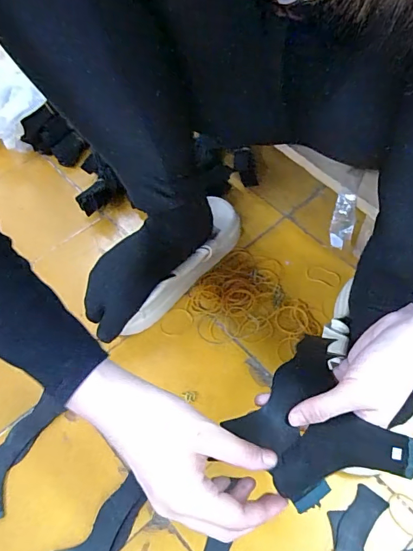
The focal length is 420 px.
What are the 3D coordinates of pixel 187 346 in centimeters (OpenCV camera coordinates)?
(-2.2, 9.9, 55.1)

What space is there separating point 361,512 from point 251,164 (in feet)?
1.718

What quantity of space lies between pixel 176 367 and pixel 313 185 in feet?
1.193

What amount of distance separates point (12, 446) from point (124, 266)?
250 millimetres

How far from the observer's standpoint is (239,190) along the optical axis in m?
0.692

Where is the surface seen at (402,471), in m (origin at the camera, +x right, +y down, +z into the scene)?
(0.129, 0.130, 0.256)

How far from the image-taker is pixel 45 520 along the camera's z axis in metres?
0.436

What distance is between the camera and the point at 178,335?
56.1 cm

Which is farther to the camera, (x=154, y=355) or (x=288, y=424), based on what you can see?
(x=154, y=355)

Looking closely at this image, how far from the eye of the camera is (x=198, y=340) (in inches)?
21.78

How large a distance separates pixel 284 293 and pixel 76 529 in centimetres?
37.8

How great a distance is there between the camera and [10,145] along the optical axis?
0.731m

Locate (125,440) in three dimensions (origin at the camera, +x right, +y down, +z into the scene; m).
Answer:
(-0.051, 0.109, 0.265)

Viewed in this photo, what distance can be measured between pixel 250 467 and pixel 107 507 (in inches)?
9.57

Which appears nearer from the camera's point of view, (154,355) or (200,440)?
(200,440)

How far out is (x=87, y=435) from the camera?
489 mm

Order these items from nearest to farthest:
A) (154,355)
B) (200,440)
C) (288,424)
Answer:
(200,440) < (288,424) < (154,355)

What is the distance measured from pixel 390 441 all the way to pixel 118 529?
0.309m

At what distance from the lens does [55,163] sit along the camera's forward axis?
76.1 cm

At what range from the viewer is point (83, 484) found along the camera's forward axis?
1.496 ft

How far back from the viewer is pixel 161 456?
260 mm

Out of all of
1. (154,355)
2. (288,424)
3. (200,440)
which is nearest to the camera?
(200,440)
